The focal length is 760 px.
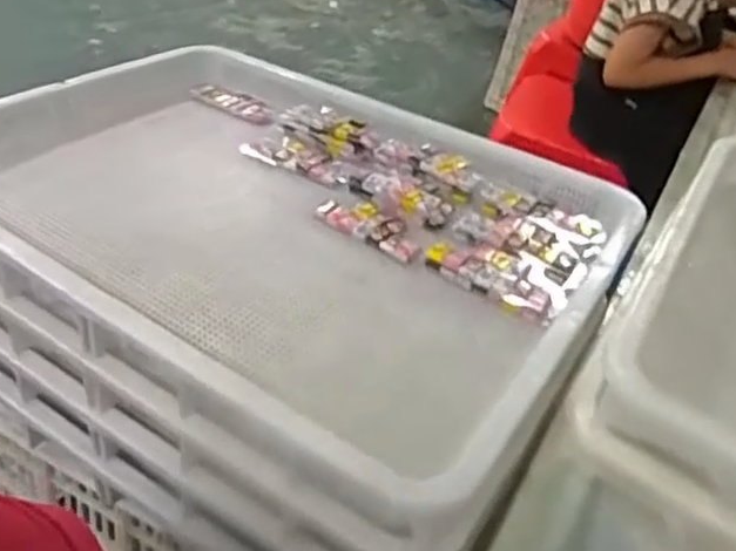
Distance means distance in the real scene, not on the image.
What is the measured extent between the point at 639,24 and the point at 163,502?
3.663 feet

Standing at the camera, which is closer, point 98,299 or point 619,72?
point 98,299

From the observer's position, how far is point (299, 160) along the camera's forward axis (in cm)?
89.7

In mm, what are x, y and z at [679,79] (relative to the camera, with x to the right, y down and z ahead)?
(569, -361, 1395)

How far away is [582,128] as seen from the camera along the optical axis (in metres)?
1.522

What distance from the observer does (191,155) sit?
2.810ft

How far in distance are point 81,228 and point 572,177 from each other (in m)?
0.524

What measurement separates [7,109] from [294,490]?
529 millimetres

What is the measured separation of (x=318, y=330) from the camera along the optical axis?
0.710 metres

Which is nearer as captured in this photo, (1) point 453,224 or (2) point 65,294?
(2) point 65,294

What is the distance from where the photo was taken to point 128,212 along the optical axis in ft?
2.565

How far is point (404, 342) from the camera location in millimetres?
693

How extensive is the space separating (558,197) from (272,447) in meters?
0.428

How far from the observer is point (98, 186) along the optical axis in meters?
0.803

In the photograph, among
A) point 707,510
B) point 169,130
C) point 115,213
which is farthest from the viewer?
point 169,130

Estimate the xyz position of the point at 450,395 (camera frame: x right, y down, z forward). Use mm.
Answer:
(69, 102, 655)

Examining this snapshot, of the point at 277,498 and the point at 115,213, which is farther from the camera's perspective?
the point at 115,213

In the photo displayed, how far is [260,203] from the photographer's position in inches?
32.22

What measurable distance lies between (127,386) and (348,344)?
0.195 meters

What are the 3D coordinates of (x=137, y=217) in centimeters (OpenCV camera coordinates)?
(-23.8, -6.0, 78.0)

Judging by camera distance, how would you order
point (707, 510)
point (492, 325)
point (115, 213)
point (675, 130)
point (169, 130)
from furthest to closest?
point (675, 130)
point (169, 130)
point (115, 213)
point (492, 325)
point (707, 510)

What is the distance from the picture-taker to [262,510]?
0.620 meters

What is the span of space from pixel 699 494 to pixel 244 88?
75.7 cm
